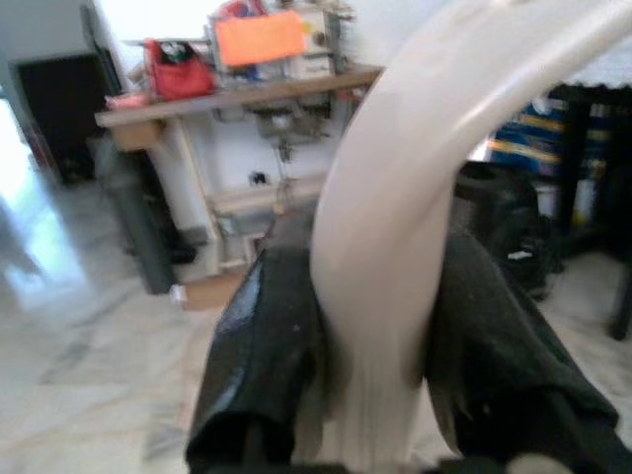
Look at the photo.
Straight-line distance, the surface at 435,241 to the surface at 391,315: 1.3 cm.
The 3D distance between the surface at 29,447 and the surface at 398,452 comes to 122.0 cm.
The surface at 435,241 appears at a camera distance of 6.0 cm.
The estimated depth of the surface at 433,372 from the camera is 6.9 cm.
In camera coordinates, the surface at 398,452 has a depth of 8.3 cm.
